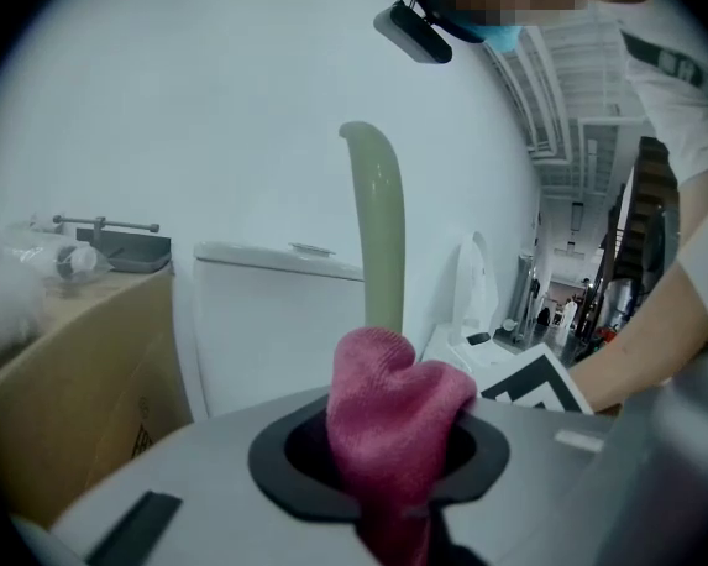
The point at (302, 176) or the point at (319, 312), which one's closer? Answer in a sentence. Comparing the point at (319, 312) and the point at (302, 176), the smaller distance from the camera belongs to the point at (319, 312).
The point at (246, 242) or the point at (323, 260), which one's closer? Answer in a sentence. Comparing the point at (323, 260) and the point at (246, 242), the smaller distance from the camera belongs to the point at (323, 260).
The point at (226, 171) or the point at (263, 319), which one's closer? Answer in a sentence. Comparing the point at (263, 319) and the point at (226, 171), the smaller distance from the camera belongs to the point at (263, 319).
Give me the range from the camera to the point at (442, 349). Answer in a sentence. The point at (442, 349) appears at a camera distance of 77.1 centimeters.
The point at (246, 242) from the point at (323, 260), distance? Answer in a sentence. As the crow flies, the point at (246, 242) to the point at (323, 260) is 24.7 centimeters.
